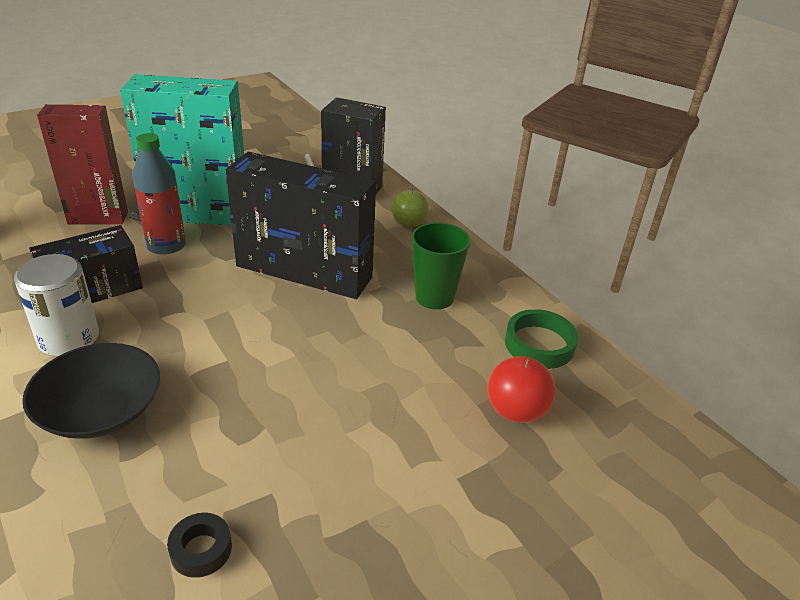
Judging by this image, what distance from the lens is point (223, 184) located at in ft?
3.550

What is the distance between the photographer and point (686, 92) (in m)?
3.618

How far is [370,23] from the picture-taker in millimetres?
4251

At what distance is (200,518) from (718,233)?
7.592ft

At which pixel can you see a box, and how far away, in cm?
(353, 139), 114.8 cm

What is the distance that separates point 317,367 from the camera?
2.883ft

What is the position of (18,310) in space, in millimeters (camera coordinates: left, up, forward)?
(513, -14, 933)

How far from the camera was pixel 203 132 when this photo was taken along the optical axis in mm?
1029

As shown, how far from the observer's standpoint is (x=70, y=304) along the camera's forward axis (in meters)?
0.829

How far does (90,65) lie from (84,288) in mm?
3069

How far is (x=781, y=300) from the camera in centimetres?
220.0

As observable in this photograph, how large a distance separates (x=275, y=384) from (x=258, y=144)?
670 mm

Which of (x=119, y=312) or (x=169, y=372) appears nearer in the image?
(x=169, y=372)

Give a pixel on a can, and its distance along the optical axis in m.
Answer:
(57,303), 0.817 m

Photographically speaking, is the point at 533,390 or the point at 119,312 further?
the point at 119,312

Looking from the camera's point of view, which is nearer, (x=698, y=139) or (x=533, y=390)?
(x=533, y=390)

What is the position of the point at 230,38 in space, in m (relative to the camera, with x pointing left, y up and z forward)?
(0.949, 1.464, 3.886)

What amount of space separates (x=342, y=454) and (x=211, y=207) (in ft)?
1.709

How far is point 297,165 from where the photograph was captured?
3.144ft
